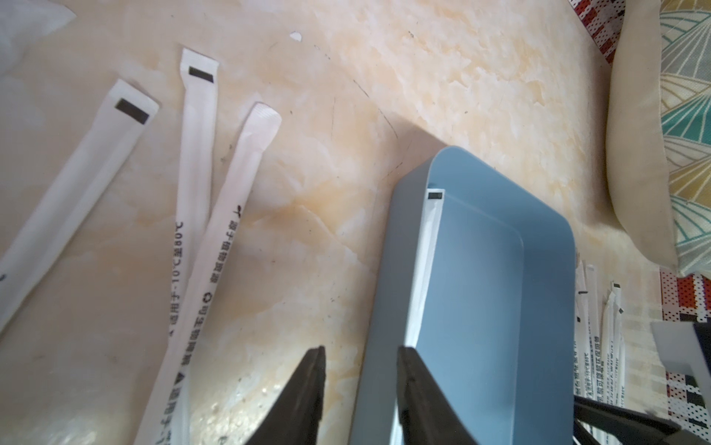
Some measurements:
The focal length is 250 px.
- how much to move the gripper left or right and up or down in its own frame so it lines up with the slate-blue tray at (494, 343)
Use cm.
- right by 11.7 centimetres, down by 9.7 centimetres
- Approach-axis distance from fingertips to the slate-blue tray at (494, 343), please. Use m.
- 0.083 metres
